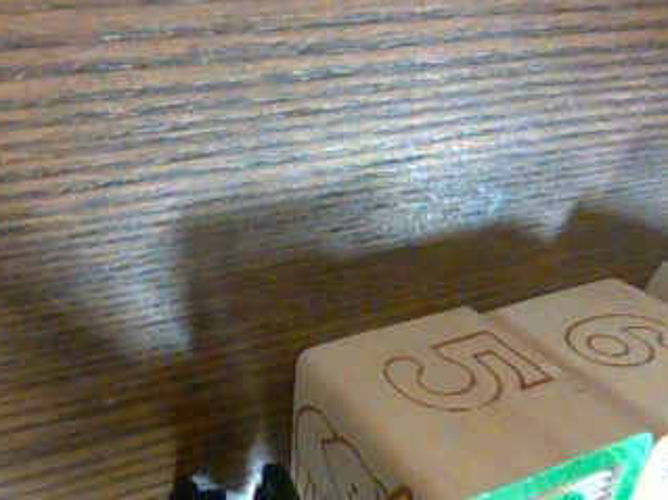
**Question:** Which is at less depth: point x=118, y=126 or point x=509, y=250?
**Answer:** point x=118, y=126

**Question:** Estimate the true distance between point x=382, y=490 and point x=465, y=78. Report lengths in cm.
**Answer:** 5.1 cm

**Question:** Could you estimate how far point x=465, y=78 is from the camera in cm?
**Answer:** 8.9 cm

**Question:** Checking: how far is point x=509, y=250 from point x=189, y=423 in cm?
**Answer:** 5.3 cm

**Question:** Tell me the distance between the camera and point x=189, y=423. Report lengths in cm.
**Answer:** 8.7 cm

**Question:** Tell me the distance from the viewpoint to point x=382, y=490. Report lengths in cm.
**Answer:** 7.7 cm

**Question:** Depth of point x=377, y=189 from the viewer in cm?
**Answer:** 8.8 cm

